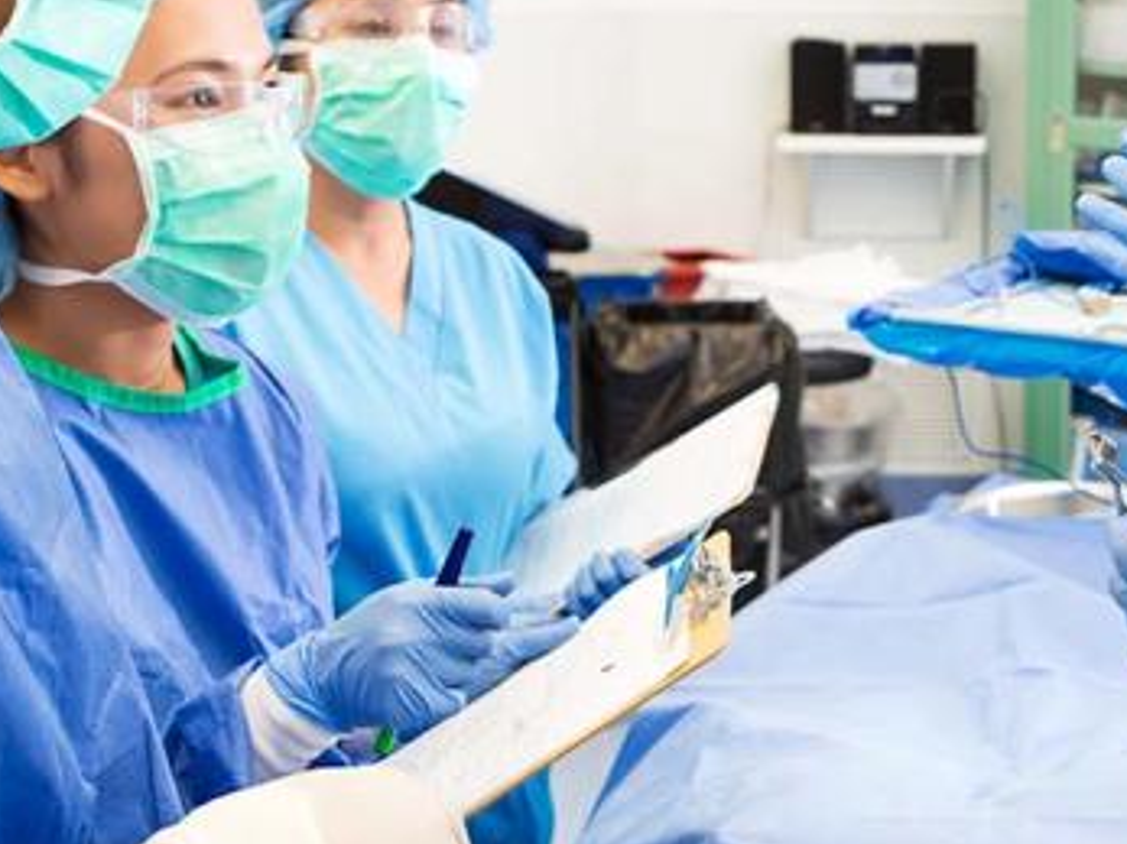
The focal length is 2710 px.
The distance from the blue latex glove at [414, 654] to the clipboard at [582, 680] is 0.14 m.
The distance from the pen at [440, 582] to the green surgical mask at [206, 215] is 0.26 m.
The real width of the green surgical mask at [206, 215] is roughly 0.14 m.
